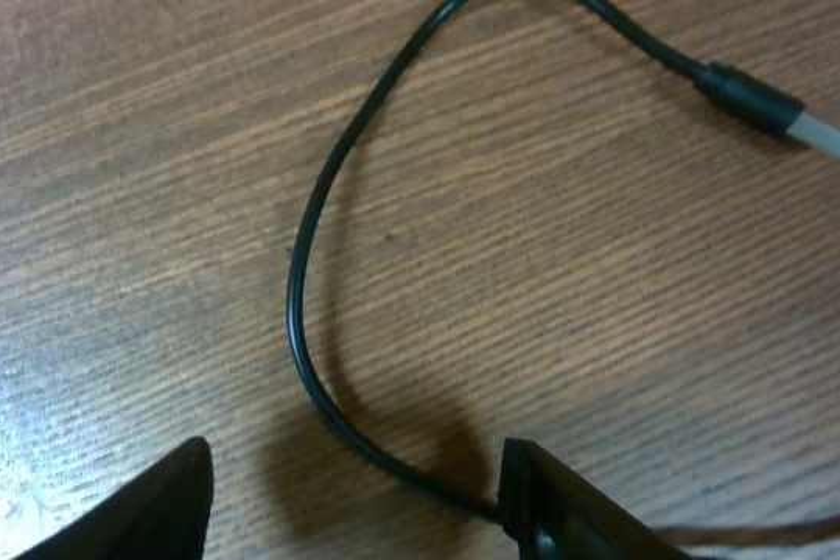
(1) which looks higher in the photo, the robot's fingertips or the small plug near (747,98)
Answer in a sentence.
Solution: In the photo, the small plug near (747,98) appears higher than the robot's fingertips.
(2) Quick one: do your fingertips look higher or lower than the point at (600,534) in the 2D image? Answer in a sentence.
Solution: In the 2D image, the fingertips appear higher than the point at (600,534).
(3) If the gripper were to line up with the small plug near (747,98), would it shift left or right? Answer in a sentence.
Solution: I'm going with right.
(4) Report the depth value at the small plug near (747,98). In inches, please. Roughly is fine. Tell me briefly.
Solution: About 5 inches.
